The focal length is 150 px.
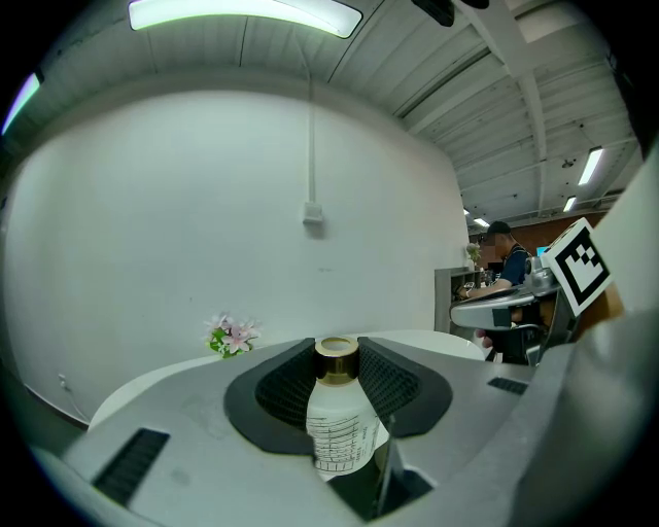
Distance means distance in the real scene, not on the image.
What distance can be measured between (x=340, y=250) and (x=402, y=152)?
102.4cm

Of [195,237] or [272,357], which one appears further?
[195,237]

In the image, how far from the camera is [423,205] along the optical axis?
1.064 meters

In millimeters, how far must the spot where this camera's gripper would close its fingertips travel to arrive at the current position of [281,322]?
564

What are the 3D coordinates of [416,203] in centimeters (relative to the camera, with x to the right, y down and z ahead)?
(63.0, -44.6, 102.4)

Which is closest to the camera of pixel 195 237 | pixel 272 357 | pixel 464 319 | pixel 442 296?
pixel 272 357

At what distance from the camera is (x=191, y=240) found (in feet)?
1.547

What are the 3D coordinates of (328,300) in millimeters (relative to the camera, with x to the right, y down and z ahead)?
(-11, 167, 693)

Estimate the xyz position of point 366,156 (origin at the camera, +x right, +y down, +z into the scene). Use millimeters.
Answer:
(219, -673, 856)

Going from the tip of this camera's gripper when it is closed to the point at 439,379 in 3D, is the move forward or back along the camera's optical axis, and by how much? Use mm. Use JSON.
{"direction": "back", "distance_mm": 61}

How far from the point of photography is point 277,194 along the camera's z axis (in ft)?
2.048

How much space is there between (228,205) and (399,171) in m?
1.095

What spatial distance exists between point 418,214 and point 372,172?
18.25 inches

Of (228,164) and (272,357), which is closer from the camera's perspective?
(272,357)

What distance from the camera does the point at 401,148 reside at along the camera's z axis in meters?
1.034

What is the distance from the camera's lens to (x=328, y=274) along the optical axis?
2.306 feet

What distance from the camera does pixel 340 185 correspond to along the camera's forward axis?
0.759 m

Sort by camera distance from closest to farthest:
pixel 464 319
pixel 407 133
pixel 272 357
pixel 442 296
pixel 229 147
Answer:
pixel 272 357
pixel 464 319
pixel 229 147
pixel 442 296
pixel 407 133

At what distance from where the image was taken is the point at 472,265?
1241mm

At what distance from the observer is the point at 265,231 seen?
23.53 inches

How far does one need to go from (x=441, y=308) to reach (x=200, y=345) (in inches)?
55.84

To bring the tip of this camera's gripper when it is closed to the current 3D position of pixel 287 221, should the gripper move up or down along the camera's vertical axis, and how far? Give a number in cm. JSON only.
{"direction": "up", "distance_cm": 23.2}

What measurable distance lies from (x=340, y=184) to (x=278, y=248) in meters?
0.462

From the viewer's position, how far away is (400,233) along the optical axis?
3.003ft

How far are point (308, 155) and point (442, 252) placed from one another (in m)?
1.210

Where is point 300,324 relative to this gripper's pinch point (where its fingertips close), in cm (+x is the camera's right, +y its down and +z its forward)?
(-14.1, 20.8, 51.9)

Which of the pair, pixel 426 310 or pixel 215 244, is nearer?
pixel 215 244
